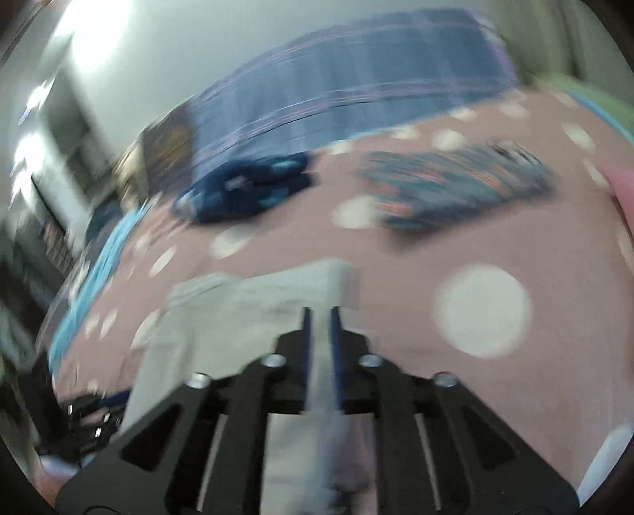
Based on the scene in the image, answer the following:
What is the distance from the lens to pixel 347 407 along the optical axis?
2.61 inches

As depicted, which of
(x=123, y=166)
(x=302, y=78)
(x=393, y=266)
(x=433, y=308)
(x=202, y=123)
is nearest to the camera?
(x=433, y=308)

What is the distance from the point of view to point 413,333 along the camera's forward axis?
158mm

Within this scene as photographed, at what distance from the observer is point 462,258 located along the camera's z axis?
0.584 feet

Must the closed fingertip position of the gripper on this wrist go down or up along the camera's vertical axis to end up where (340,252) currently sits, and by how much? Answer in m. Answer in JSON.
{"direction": "up", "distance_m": 0.036}

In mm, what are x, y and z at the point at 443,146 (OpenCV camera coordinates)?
(278, -231, 450)

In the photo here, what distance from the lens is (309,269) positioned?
245 mm

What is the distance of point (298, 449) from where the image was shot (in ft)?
0.41

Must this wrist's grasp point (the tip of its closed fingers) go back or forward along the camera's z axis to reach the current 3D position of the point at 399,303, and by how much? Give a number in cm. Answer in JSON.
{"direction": "forward", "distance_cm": 5.2}

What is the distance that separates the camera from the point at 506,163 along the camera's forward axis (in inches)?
8.42

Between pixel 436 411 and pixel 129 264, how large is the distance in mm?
818

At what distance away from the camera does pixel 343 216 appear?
11.73 inches

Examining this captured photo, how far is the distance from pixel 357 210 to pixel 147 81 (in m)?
1.63

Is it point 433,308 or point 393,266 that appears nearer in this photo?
point 433,308

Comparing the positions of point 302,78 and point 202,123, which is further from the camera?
point 202,123

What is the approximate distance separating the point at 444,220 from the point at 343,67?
846 mm

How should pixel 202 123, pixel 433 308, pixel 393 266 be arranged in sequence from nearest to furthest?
pixel 433 308
pixel 393 266
pixel 202 123

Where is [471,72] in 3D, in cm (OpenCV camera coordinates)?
(57.5, -67.0, 58.5)

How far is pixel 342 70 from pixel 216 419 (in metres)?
1.01

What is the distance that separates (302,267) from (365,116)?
71.6cm

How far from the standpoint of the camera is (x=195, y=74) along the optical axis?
3.063 ft

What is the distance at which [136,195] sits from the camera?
1165 millimetres

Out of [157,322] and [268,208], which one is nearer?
[157,322]

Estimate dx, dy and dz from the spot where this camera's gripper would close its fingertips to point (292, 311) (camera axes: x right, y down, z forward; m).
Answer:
(-0.023, 0.016, 0.082)

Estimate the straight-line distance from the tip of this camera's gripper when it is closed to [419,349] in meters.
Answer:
0.08

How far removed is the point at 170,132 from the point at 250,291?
49.65 inches

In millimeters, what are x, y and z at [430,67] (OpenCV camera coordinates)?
(414, -681, 635)
